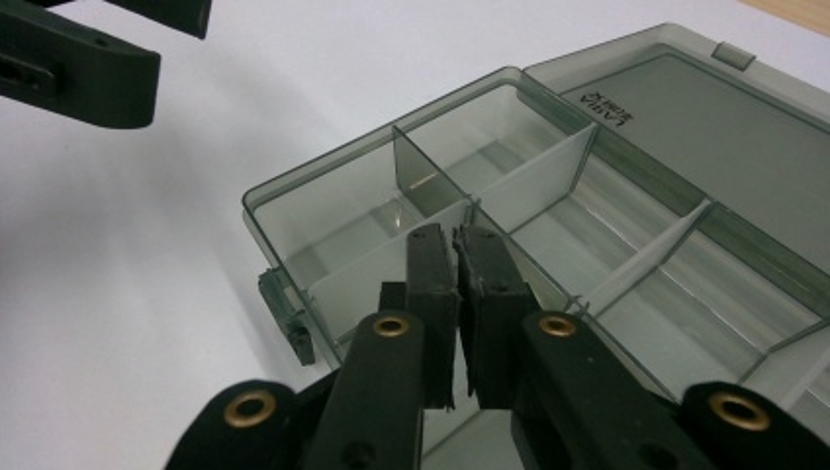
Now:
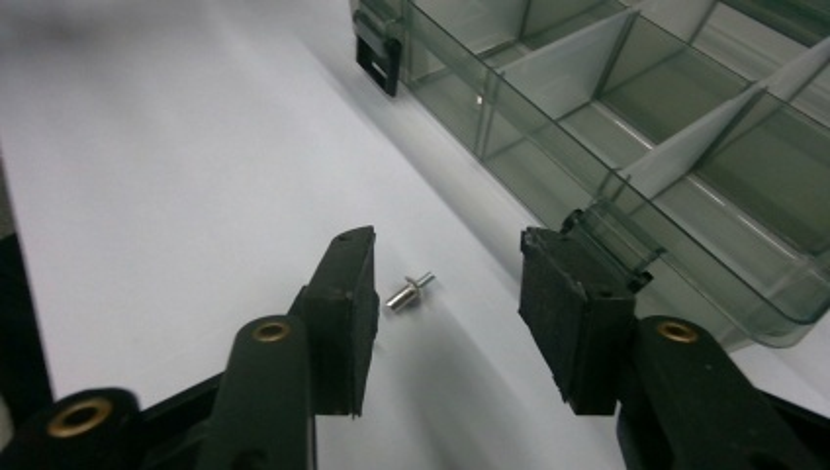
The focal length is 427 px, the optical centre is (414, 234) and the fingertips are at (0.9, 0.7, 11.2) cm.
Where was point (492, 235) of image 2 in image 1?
out of view
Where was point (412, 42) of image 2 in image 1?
[318, 325]
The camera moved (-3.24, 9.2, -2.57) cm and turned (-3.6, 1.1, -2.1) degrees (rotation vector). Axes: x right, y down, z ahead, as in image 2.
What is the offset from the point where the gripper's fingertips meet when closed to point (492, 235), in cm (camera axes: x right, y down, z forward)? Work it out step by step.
Same point in image 1: out of view, so can't triangulate
Depth by eye ≈ 14.8 cm
Right of the camera = (x - centre x) · depth / focal length = (492 - 414) · 14.8 / 427 = 2.7 cm
Down from the camera = (y - centre y) · depth / focal length = (235 - 234) · 14.8 / 427 = 0.0 cm
Offset = (right, down, depth) - fingertips = (2.7, 0.0, 14.8) - (0.9, 0.7, 11.2) = (1.8, -0.7, 3.6) cm
Would closing now pinch that exact spot? no
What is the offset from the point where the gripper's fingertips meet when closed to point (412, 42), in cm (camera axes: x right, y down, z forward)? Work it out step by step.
Same point in image 1: (318, 325)
Lens distortion: small
Corrected for the turn = (318, 325) rotated by (3.6, -1.1, 2.1) degrees = (308, 294)
Parallax in y = 294 - 42 = 252 px
Pixels from centre = 294 - 234 = 60 px
Depth = (focal length · move down - pixels from centre · move ahead) / parallax = (427 · 9.2 - 60 · (-2.57)) / 252 = (3928.4 - (-154.2)) / 252 = 4082.6 / 252 = 16.2 cm
Right of the camera = (x - centre x) · depth / focal length = (412 - 414) · 16.2 / 427 = -0.1 cm
Down from the camera = (y - centre y) · depth / focal length = (42 - 234) · 16.2 / 427 = -7.3 cm
Offset = (right, down, depth) - fingertips = (-0.1, -7.3, 16.2) - (0.9, 0.7, 11.2) = (-1.0, -8.0, 5.0) cm
Would closing now pinch that exact spot? no
